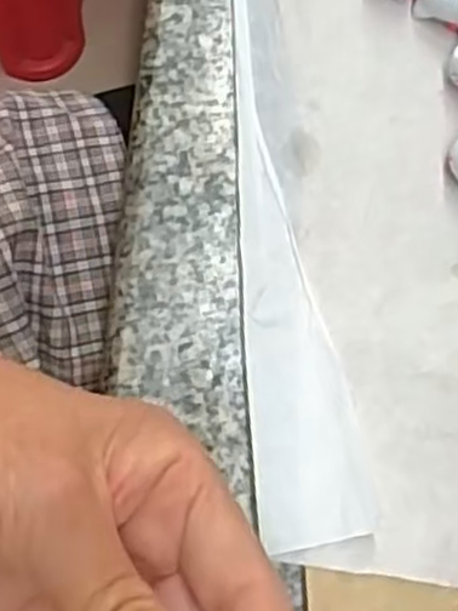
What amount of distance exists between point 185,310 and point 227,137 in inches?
2.55

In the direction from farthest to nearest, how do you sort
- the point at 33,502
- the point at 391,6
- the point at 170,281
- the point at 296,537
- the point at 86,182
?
the point at 86,182 > the point at 391,6 > the point at 170,281 > the point at 296,537 > the point at 33,502

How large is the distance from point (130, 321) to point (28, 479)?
0.313 feet

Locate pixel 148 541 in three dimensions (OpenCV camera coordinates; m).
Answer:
(-0.020, 0.056, 0.211)

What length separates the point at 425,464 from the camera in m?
0.27

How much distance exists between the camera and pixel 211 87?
0.30 m

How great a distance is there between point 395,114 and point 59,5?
825mm

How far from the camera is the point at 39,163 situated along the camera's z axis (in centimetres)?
47.1

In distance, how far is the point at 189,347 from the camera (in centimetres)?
27.6

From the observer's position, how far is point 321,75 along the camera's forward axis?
30.2 cm

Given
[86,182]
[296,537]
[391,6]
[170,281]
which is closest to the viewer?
[296,537]

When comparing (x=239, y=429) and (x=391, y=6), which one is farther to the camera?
(x=391, y=6)

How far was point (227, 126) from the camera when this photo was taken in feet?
0.98

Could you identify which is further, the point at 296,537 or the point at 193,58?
the point at 193,58

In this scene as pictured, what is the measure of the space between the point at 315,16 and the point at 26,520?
21.0 cm

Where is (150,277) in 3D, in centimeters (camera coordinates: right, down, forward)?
(-2.6, -1.0, 28.1)

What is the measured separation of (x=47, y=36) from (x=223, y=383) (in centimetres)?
87.7

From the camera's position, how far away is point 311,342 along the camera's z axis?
0.897ft

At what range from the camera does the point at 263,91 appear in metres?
0.30

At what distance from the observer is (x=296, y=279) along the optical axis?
10.98 inches

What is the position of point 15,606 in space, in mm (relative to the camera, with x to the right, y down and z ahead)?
(-54, 76, 221)

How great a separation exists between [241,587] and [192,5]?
8.13 inches
